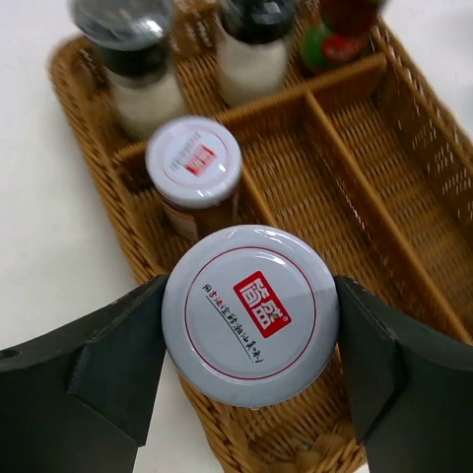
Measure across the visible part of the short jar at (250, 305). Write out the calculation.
Physical size ~ 6.1 cm
Endpoints: (250, 225), (250, 407)
Size in pixels = 407 - 225 = 182 px
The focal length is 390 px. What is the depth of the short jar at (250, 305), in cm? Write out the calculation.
Distance = focal length * physical size / size in pixels = 390 * 6.1 / 182 = 13.1 cm
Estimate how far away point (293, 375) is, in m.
0.129
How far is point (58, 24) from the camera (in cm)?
39.6
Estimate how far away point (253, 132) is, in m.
0.348
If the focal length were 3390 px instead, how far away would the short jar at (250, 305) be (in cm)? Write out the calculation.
Distance = focal length * physical size / size in pixels = 3390 * 6.1 / 182 = 113.6 cm
